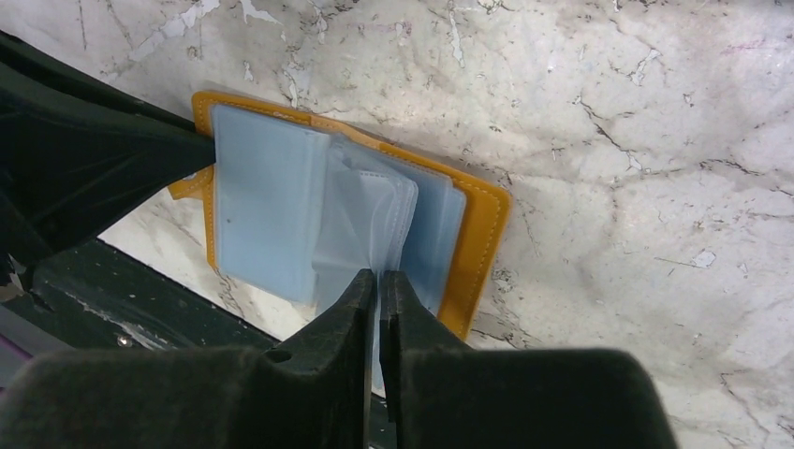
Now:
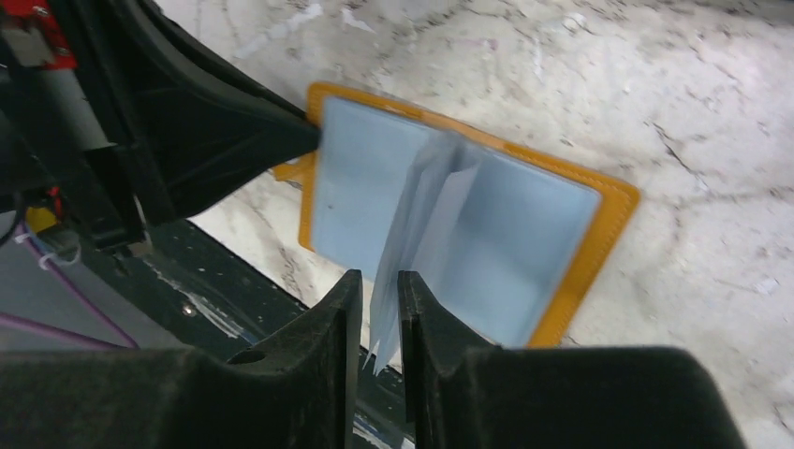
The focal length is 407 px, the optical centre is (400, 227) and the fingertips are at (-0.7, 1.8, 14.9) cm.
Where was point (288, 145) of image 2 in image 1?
[179, 161]
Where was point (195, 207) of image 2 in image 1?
[79, 237]
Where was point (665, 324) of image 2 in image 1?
[612, 307]
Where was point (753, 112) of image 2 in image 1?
[676, 84]
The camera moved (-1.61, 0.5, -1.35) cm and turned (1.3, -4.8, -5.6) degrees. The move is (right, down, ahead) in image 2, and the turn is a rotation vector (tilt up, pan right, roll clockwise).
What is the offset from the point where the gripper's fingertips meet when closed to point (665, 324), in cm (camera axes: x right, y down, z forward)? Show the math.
Same point in image 1: (612, 307)
Lens distortion: small
With the camera's turn undone = (612, 307) rotated by (-1.3, 4.8, 5.6) degrees = (649, 344)
Disparity in y = 344 − 324 = 20 px
Pixels from centre = 344 − 227 = 117 px
Depth = (focal length × move down − pixels from centre × move ahead) ÷ disparity = (407 × 0.5 − 117 × (-1.35)) ÷ 20 = (203.5 − (-157.95)) ÷ 20 = 361.45 ÷ 20 = 18.1 cm
Right of the camera = (x − centre x) × depth ÷ focal length = (665 − 400) × 18.1 ÷ 407 = 11.8 cm
Down from the camera = (y − centre y) × depth ÷ focal length = (324 − 227) × 18.1 ÷ 407 = 4.3 cm
Offset = (right, down, depth) − fingertips = (11.8, 4.3, 18.1) − (-0.7, 1.8, 14.9) = (12.5, 2.5, 3.2) cm
Would the fingertips close on that exact spot? no
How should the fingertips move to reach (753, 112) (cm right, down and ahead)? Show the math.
Same point in image 1: (676, 84)
Lens distortion: small
With the camera's turn undone = (676, 84) rotated by (-1.3, 4.8, 5.6) degrees = (740, 116)
Disparity in x = 740 − 753 = -13 px
Pixels from centre = 740 − 400 = 340 px
Depth = (focal length × move right − pixels from centre × move ahead) ÷ disparity = (407 × (-1.61) − 340 × (-1.35)) ÷ (-13) = (-655.27 − (-459)) ÷ (-13) = -196.27 ÷ (-13) = 15.1 cm
Right of the camera ≈ 13.3 cm
Down from the camera ≈ -4.3 cm
Offset = (right, down, depth) − fingertips = (13.3, -4.3, 15.1) − (-0.7, 1.8, 14.9) = (14.0, -6.1, 0.2) cm
Would the fingertips close on that exact spot? no
